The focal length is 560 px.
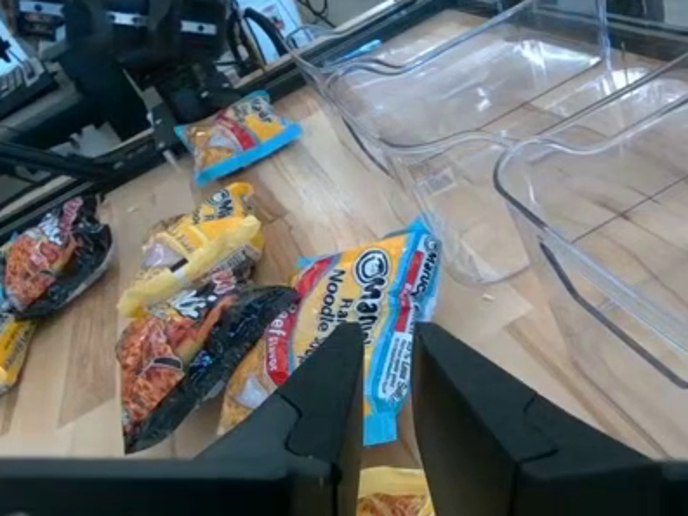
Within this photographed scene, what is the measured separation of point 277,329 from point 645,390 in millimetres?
186

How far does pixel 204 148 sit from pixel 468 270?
1.230 feet

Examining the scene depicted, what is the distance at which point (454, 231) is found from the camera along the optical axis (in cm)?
38.3

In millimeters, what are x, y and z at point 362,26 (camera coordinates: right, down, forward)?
(25, -322, 777)

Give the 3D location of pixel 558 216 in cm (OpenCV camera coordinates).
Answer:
(13.6, -2.6, 35.5)

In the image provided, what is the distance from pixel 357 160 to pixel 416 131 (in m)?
0.060

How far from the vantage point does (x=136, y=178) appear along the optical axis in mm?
730

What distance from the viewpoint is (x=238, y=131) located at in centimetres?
61.2

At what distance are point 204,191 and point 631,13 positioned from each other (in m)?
0.436

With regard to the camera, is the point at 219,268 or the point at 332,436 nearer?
the point at 332,436

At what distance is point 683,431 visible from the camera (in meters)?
0.229

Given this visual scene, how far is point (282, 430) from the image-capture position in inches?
2.54

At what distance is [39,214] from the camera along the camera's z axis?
2.432ft

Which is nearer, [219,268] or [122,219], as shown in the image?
[219,268]

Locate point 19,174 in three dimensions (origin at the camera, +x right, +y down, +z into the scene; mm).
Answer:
(-468, -120, 796)

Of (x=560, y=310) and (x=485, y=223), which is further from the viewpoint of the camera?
(x=485, y=223)

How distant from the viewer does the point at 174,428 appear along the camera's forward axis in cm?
31.0

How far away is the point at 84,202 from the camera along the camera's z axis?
571mm

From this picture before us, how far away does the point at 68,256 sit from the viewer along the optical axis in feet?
1.695

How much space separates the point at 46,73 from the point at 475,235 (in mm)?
1151

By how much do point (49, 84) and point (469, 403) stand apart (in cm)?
135.2

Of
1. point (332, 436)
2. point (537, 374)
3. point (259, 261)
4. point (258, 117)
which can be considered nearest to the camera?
point (332, 436)

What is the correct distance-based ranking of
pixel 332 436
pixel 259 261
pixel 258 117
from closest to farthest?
pixel 332 436 < pixel 259 261 < pixel 258 117
